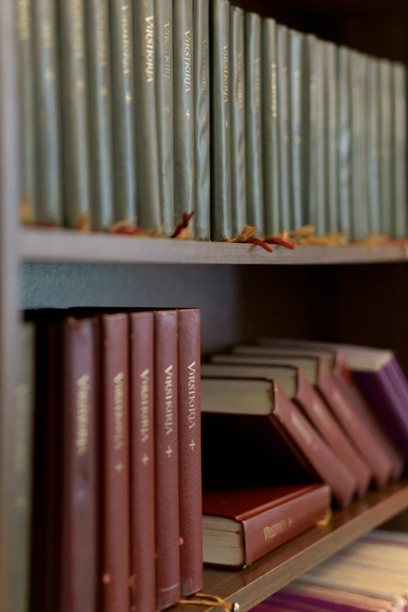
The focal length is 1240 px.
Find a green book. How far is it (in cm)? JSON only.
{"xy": [254, 123], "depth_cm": 91.5}
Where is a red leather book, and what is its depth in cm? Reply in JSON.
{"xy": [190, 449], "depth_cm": 81.4}
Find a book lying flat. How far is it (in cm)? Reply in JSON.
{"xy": [259, 520], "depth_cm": 88.6}
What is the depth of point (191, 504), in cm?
81.5
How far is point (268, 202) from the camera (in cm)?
94.4
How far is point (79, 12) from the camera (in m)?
0.740
